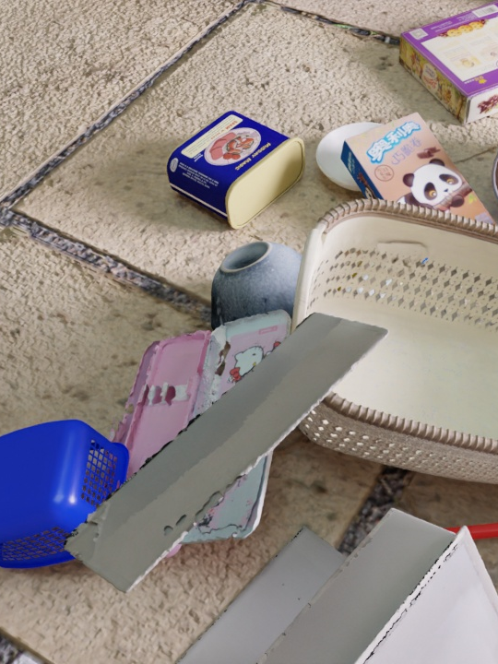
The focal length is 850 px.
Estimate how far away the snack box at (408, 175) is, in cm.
82.9
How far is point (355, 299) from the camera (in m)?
0.70
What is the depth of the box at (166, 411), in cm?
65.4
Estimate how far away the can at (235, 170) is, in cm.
86.9
